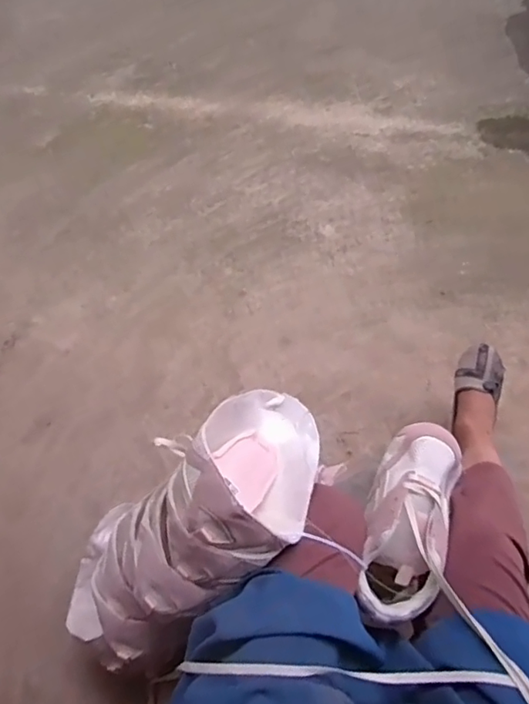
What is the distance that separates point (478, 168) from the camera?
5.409 feet

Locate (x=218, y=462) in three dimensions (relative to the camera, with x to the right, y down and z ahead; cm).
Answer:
(-5.5, 13.3, 65.3)

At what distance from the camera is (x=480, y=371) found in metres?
0.991

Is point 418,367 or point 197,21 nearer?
point 418,367

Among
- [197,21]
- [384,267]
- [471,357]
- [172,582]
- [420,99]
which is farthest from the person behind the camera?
[197,21]

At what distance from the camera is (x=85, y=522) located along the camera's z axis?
0.969 meters

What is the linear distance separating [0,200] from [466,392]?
142.1 cm

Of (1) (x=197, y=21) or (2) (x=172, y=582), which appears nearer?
(2) (x=172, y=582)

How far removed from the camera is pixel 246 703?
18.69 inches

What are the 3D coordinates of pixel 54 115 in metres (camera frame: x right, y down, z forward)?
(-0.716, -0.805, 1.847)

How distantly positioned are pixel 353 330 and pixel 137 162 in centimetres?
87.1

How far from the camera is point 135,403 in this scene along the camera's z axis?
110.9 cm

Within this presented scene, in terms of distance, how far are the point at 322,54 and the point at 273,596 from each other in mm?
2053

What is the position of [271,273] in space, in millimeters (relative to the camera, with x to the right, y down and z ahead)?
(16, -195, 1338)

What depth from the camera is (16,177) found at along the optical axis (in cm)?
171.2

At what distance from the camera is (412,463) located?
651 mm

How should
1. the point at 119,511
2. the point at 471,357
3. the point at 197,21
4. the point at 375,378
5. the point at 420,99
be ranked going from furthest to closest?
the point at 197,21
the point at 420,99
the point at 375,378
the point at 471,357
the point at 119,511

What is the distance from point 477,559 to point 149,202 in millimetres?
1256

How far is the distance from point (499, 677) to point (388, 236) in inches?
42.95

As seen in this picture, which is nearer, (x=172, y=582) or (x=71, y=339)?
(x=172, y=582)

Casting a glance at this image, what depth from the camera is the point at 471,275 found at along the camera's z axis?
1339mm

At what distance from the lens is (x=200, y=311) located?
4.093ft

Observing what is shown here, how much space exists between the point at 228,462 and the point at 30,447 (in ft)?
1.890
